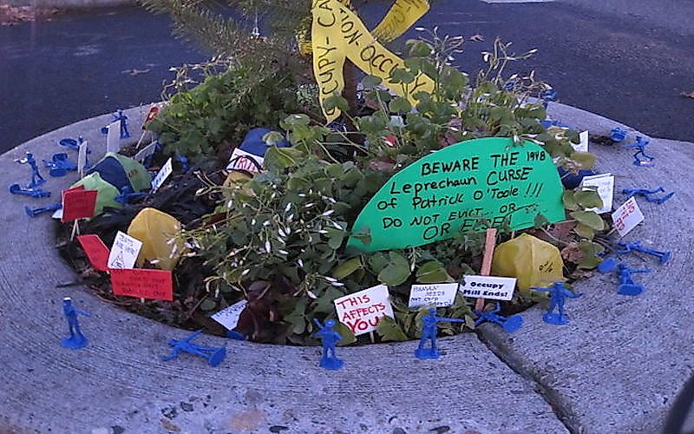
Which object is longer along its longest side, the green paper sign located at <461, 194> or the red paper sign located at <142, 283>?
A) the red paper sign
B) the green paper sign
B) the green paper sign

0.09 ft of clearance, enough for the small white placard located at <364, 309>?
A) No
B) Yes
A) No

